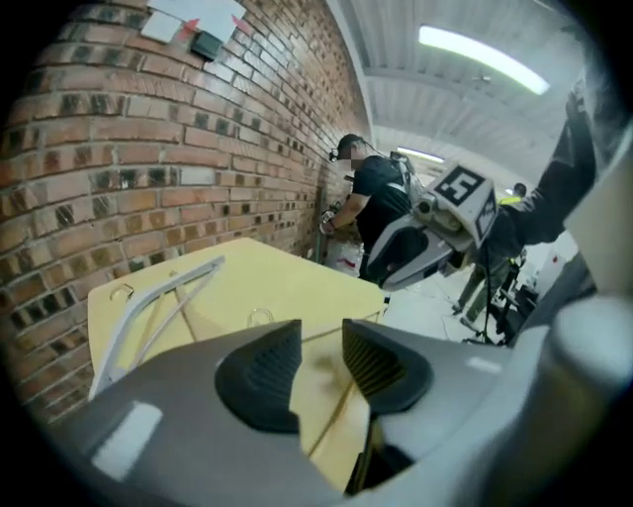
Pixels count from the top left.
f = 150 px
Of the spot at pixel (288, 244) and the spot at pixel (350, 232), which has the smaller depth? The spot at pixel (288, 244).
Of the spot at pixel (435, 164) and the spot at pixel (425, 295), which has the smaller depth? The spot at pixel (425, 295).
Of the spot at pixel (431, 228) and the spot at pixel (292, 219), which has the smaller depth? The spot at pixel (431, 228).
